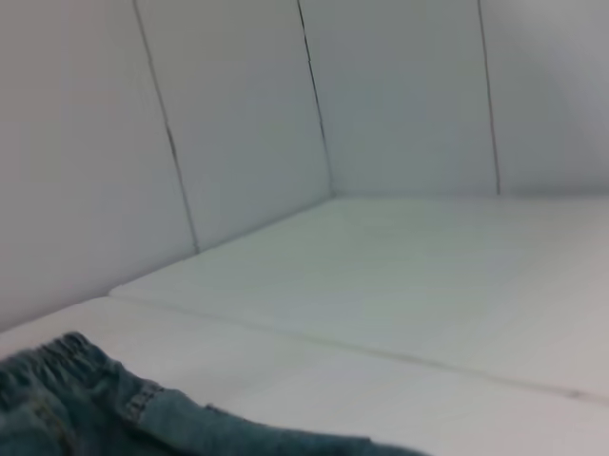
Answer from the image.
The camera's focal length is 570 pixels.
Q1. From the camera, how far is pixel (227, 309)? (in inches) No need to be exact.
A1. The camera is 28 in from pixel (227, 309).

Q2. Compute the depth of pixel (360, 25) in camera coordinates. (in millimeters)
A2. 1111 mm, roughly.

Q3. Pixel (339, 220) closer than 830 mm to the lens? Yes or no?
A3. no

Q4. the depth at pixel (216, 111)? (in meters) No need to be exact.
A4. 1.05 m.

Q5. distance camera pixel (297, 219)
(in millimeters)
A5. The depth is 1126 mm.

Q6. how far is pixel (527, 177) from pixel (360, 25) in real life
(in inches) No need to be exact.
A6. approx 17 in

